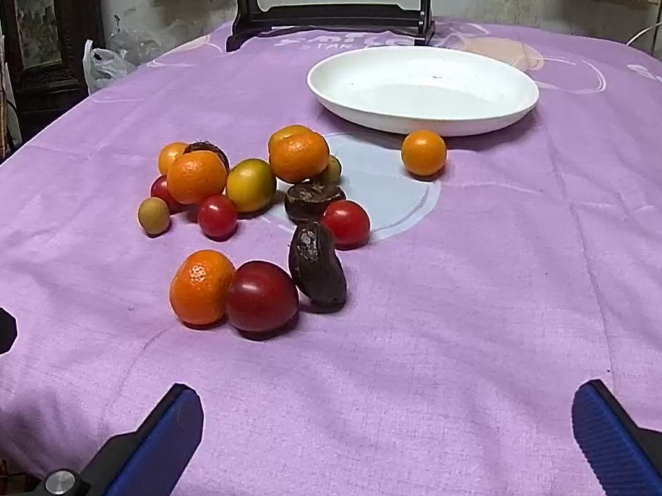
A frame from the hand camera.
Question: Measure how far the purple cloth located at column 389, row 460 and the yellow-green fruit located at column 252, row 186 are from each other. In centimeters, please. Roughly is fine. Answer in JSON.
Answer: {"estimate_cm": 21}

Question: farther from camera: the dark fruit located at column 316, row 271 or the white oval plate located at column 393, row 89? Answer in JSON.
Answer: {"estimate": "white oval plate"}

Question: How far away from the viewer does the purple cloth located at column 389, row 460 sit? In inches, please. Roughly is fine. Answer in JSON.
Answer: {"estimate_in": 7}

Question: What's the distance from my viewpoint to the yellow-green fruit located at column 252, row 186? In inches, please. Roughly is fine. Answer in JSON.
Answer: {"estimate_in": 12}

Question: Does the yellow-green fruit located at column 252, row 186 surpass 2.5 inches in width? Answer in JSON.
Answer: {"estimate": false}

